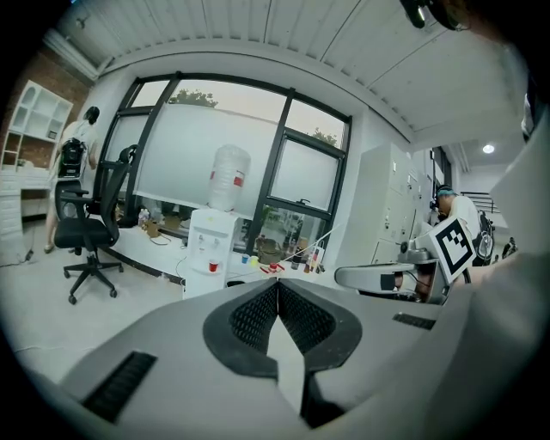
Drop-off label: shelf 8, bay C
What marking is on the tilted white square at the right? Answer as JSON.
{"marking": "black and white fiducial marker"}
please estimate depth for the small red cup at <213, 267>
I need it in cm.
83 centimetres.
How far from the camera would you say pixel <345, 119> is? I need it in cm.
157 centimetres.
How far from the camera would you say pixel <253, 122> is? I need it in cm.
137 centimetres.
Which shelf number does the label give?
The label gives shelf 8.
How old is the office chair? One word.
Unknown
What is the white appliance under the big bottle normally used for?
It is normally used for dispensing drinking water.
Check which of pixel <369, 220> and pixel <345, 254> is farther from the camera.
Pixel <345, 254>.
